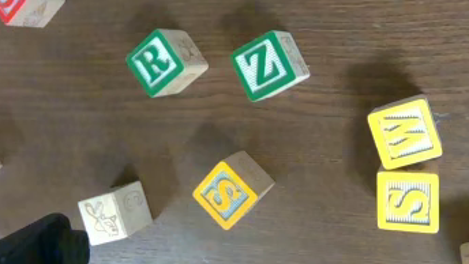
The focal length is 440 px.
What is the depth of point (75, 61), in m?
0.315
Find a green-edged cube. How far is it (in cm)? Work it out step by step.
Location: (266, 60)
Opposite edges: (242, 78), (298, 50)
Size in the image = √((298 - 242)² + (78 - 50)²) = 63 px
Actual size ≈ 3.5 cm
Depth = focal length × actual size / size in the image = 440 × 3.5 / 63 = 24.4 cm
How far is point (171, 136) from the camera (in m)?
0.296
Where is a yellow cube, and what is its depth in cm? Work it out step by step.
Location: (405, 188)
Opposite edges: (378, 202), (438, 202)
Size in the image = 438 - 378 = 60 px
Actual size ≈ 3.0 cm
Depth = focal length × actual size / size in the image = 440 × 3.0 / 60 = 22.0 cm
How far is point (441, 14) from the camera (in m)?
0.243
